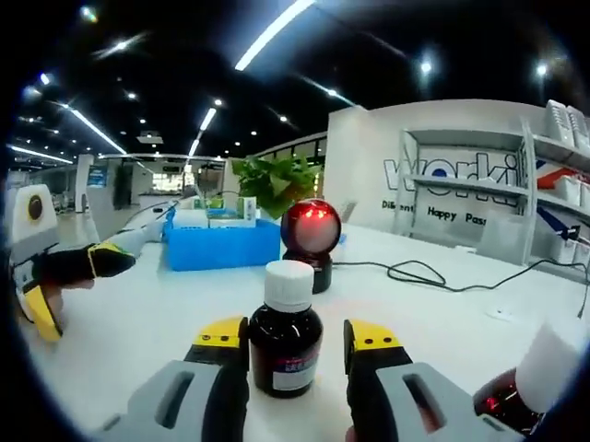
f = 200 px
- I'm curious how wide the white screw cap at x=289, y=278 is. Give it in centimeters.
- Looks like 2.6 cm.
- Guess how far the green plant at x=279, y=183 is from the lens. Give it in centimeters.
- That's 59.8 cm.
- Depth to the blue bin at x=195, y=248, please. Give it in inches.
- Its depth is about 11.7 in.
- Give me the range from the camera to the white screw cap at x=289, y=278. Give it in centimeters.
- That's 9.9 cm.
